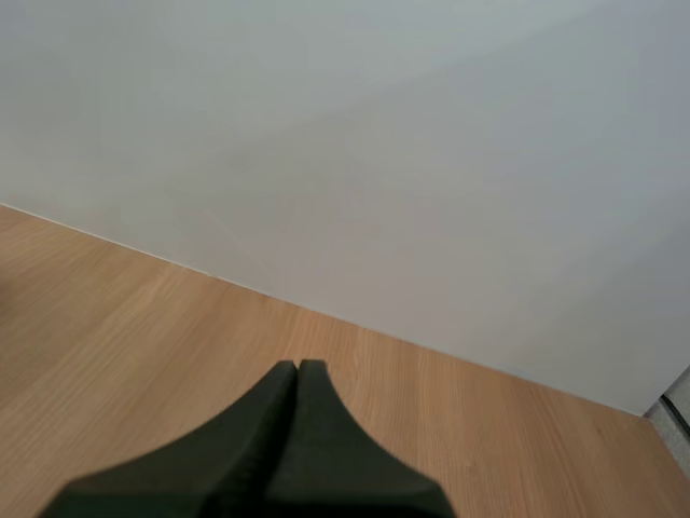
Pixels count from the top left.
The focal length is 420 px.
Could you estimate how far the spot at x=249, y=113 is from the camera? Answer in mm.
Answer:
approximately 450 millimetres
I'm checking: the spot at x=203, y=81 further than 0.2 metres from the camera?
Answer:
yes
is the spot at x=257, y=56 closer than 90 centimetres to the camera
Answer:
yes
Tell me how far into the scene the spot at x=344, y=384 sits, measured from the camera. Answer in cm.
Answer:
approximately 46 centimetres
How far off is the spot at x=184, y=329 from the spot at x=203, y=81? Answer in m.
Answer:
approximately 0.27 metres
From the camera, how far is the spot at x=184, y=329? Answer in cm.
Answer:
approximately 46 centimetres
